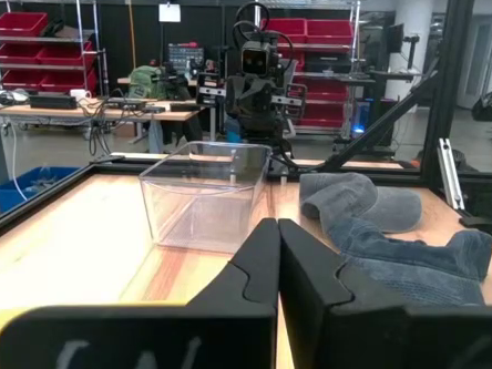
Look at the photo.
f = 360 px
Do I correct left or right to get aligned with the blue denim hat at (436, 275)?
right
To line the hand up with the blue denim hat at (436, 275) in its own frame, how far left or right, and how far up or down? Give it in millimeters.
right 182, down 163
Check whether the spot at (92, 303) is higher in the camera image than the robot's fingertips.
no
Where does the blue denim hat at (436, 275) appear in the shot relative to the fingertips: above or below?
below
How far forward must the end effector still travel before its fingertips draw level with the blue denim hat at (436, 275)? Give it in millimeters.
208
